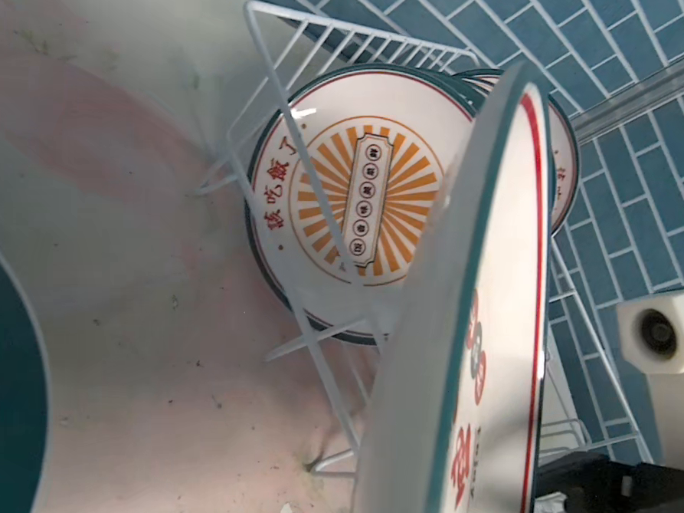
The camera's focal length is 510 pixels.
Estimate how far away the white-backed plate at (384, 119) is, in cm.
32.7
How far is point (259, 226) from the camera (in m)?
0.349
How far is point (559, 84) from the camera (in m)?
0.742
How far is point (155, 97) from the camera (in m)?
0.350
